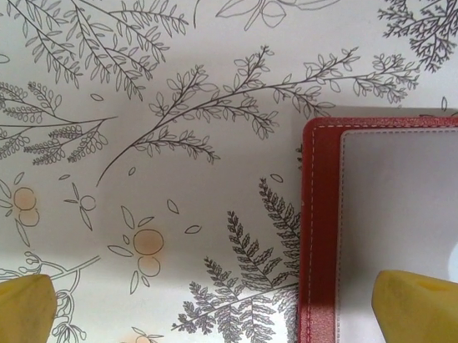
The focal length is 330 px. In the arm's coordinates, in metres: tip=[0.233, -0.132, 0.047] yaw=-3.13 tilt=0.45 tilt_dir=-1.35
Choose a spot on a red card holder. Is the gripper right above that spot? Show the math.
Red card holder: at (324, 132)
Where the gripper would land: (223, 253)
Offset right in the image ≈ 0.038 m
Offset up in the image ≈ 0.047 m
Image right, in the arm's axes = (cos(yaw), sin(yaw)) = (cos(-3.13), sin(-3.13)) = (-1.000, -0.012)
Image up, in the arm's axes = (-sin(yaw), cos(yaw)) = (0.012, -1.000)
Move = offset right · image right + offset up · image up = 0.038 · (-1.000, -0.012) + 0.047 · (0.012, -1.000) = (-0.037, -0.047) m
Goal = tip + move = (0.233, -0.132) + (-0.037, -0.047) = (0.196, -0.179) m
Length of the move = √((-0.037)² + (-0.047)²) = 0.060 m
Lined up (within 0.02 m)? 0.060 ≥ 0.02, so no
